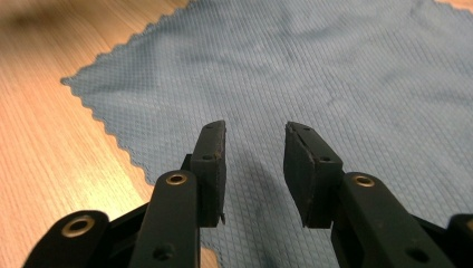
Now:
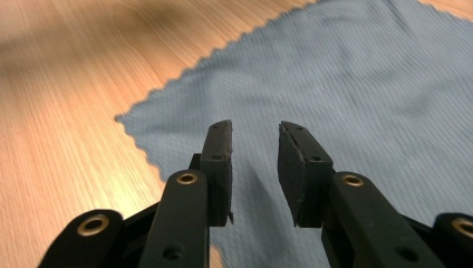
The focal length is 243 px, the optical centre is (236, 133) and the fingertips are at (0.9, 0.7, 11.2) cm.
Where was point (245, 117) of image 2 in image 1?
[191, 74]
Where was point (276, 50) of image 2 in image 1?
[221, 15]
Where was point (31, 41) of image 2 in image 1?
out of view
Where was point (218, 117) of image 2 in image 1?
[162, 75]
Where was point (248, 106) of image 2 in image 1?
[192, 64]
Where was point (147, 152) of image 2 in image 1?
[93, 109]
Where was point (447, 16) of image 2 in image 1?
out of view
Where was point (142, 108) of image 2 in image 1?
[89, 71]
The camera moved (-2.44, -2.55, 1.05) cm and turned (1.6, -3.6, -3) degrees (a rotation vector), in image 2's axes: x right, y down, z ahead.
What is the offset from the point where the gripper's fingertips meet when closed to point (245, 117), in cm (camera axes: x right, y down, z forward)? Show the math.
In image 1: (191, 74)
Lens distortion: small
Corrected for the turn = (191, 74) rotated by (-1.6, 3.6, 3) degrees = (210, 80)
Parallax in y = 80 - 117 = -37 px
Pixels from centre = 80 - 133 = -53 px
Depth = (focal length * move down - pixels from centre * move ahead) / parallax = (243 * (-2.55) - (-53) * 1.05) / (-37) = (-619.65 - (-55.65)) / (-37) = -564 / (-37) = 15.2 cm
Right of the camera = (x - centre x) * depth / focal length = (245 - 236) * 15.2 / 243 = 0.6 cm
Down from the camera = (y - centre y) * depth / focal length = (117 - 133) * 15.2 / 243 = -1.0 cm
Offset = (right, down, depth) - fingertips = (0.6, -1.0, 15.2) - (0.9, 0.7, 11.2) = (-0.3, -1.7, 4.0) cm
Between the fingers? no
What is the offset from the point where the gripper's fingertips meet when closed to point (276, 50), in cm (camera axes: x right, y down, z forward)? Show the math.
In image 1: (221, 15)
Lens distortion: small
Corrected for the turn = (221, 15) rotated by (-1.6, 3.6, 3) degrees = (242, 23)
Parallax in x = 242 - 276 = -34 px
Pixels from centre = 242 - 236 = 6 px
Depth = (focal length * move right - pixels from centre * move ahead) / parallax = (243 * (-2.44) - 6 * 1.05) / (-34) = (-592.92 - 6.3) / (-34) = -599.22 / (-34) = 17.6 cm
Right of the camera = (x - centre x) * depth / focal length = (276 - 236) * 17.6 / 243 = 2.9 cm
Down from the camera = (y - centre y) * depth / focal length = (50 - 133) * 17.6 / 243 = -6.0 cm
Offset = (right, down, depth) - fingertips = (2.9, -6.0, 17.6) - (0.9, 0.7, 11.2) = (2.0, -6.7, 6.4) cm
Between the fingers? no
